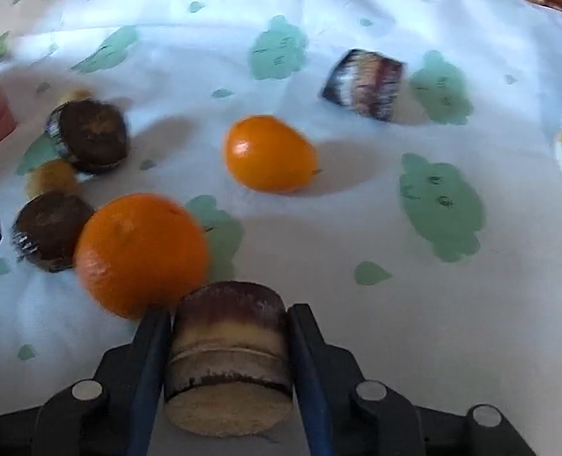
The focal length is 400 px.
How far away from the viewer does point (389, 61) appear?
0.199 meters

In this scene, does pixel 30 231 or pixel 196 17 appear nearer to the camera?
pixel 30 231

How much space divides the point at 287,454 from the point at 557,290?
134 mm

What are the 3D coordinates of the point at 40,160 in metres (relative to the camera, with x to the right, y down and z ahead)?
(-0.141, -0.040, 0.201)

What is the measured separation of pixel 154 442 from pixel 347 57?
206 millimetres

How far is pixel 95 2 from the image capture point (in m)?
0.301

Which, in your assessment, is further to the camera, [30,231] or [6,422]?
[30,231]

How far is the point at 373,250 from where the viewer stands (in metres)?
0.159

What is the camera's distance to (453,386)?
12.2cm

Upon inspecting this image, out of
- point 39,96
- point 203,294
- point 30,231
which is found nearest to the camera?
point 203,294

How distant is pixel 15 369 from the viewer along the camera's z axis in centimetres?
12.0

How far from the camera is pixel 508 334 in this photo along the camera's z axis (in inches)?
5.25

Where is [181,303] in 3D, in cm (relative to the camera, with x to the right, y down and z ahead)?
(-2.8, 2.2, 11.0)

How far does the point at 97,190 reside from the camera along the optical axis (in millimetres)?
184

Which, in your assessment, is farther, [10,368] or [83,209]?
[83,209]

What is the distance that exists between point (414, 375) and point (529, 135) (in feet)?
0.618

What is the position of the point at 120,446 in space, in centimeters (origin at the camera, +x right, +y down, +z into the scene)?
(-3.0, 4.3, 6.4)

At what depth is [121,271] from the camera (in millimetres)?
115

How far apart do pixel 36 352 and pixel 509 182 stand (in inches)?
9.36

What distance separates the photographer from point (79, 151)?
0.174 meters

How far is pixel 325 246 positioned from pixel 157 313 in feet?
0.252

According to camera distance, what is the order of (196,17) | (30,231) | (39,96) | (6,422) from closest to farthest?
1. (6,422)
2. (30,231)
3. (39,96)
4. (196,17)

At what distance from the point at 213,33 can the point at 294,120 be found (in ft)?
0.425
